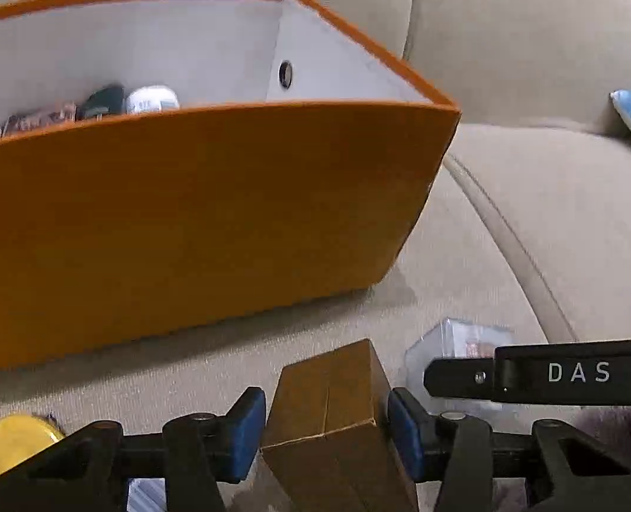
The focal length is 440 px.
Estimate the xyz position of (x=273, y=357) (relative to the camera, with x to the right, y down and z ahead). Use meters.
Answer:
(-0.021, 0.050, 0.212)

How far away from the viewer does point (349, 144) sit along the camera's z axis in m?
0.160

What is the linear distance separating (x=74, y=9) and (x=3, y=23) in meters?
0.052

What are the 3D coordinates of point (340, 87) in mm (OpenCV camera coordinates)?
(15, -103, 253)

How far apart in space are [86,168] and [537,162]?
1.396 feet

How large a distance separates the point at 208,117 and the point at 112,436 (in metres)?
0.095

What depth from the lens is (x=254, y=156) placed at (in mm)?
148

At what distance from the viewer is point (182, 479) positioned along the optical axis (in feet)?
0.231

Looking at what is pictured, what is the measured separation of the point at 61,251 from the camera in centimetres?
13.9

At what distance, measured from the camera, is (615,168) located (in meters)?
0.468

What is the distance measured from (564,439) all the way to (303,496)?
0.079 m

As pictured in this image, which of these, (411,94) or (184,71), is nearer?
(411,94)

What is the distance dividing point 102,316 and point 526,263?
0.289m

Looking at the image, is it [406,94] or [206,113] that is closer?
[206,113]

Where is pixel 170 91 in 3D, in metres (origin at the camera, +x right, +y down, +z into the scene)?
(-0.110, -0.127, 0.307)

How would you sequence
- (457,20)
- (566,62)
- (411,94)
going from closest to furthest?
(411,94) → (457,20) → (566,62)

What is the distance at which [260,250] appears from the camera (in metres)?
0.185

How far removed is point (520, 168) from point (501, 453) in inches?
14.74

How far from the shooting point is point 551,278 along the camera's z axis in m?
0.305

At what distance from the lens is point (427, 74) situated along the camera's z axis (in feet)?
1.328

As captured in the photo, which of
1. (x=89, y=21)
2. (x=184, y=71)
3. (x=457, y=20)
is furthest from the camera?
(x=457, y=20)

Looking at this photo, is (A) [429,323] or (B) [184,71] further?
(B) [184,71]

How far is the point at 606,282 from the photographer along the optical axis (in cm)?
32.0
